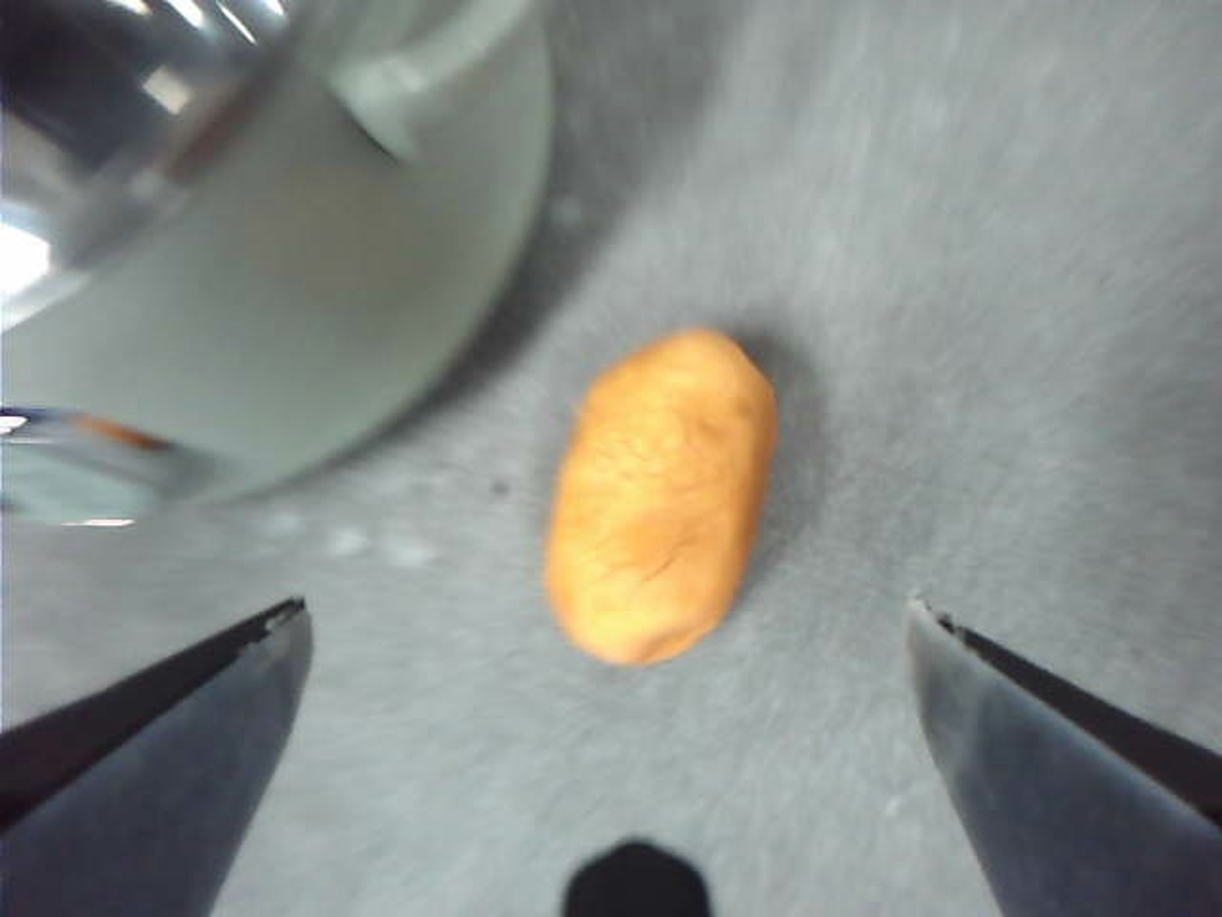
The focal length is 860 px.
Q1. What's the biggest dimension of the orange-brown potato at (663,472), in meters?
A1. ~0.090m

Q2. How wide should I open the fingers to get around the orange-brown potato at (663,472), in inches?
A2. ~2.1in

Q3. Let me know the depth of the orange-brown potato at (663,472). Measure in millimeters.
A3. ~213mm

